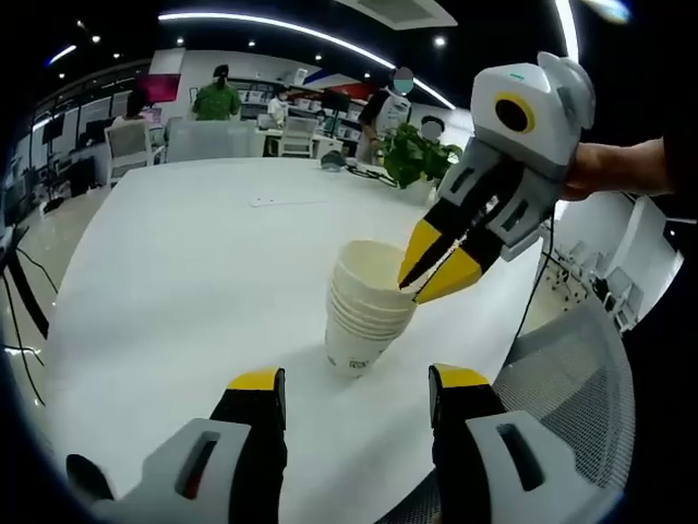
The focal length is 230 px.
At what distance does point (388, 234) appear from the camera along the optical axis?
0.560 m

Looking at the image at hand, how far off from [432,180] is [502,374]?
0.756 meters

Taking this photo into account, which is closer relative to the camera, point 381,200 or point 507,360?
point 507,360

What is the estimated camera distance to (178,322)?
0.209 metres

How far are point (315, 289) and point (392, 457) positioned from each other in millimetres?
241

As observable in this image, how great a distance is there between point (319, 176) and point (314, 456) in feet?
2.997

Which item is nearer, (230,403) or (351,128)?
(230,403)

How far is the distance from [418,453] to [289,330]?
19.8 cm

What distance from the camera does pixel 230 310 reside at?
0.252 meters

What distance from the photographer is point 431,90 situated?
4.064 meters

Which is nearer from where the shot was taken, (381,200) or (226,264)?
(226,264)

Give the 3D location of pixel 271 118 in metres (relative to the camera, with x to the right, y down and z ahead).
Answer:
(-1.430, -2.454, 3.195)

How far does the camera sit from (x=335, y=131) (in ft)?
12.867

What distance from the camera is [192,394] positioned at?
5.95 inches

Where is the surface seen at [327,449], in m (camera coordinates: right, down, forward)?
(-0.024, 0.164, 0.152)

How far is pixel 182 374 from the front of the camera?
16.2 centimetres

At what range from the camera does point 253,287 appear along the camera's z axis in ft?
0.974
